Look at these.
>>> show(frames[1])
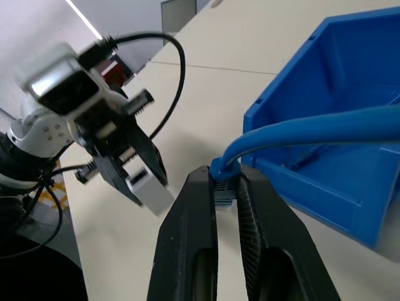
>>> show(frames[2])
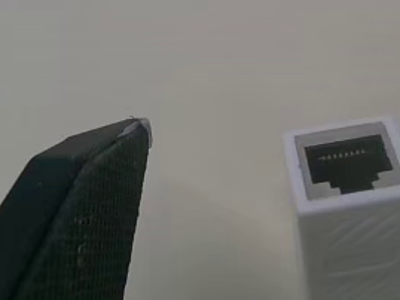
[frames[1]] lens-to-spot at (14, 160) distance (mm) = 277
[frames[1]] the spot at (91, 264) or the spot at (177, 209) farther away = spot at (91, 264)
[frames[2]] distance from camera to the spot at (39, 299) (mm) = 67
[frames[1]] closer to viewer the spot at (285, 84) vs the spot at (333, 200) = spot at (333, 200)
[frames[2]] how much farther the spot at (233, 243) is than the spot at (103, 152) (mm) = 39
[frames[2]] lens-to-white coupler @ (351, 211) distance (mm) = 93
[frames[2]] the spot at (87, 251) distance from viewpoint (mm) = 78
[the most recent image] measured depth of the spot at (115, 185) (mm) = 88
